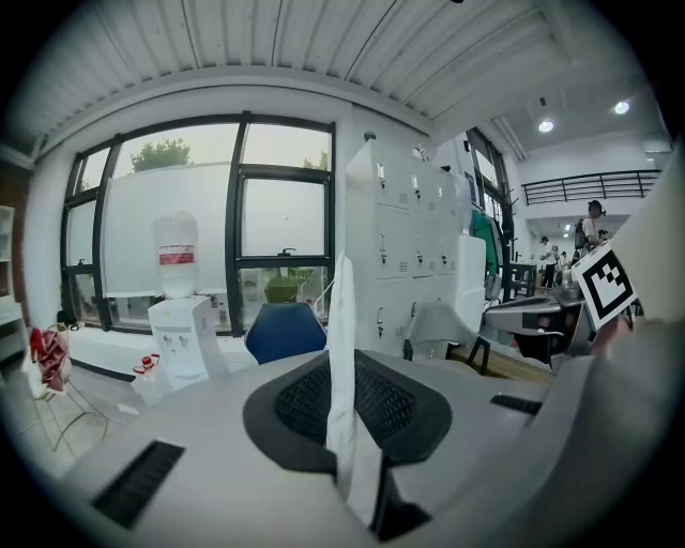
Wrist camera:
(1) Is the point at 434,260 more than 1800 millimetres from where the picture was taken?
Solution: no
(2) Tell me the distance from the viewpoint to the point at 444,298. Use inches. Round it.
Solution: 51 inches
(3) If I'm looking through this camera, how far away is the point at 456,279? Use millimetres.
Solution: 1339 millimetres
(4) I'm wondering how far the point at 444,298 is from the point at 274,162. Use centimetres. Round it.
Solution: 208 centimetres
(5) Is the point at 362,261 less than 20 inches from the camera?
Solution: no
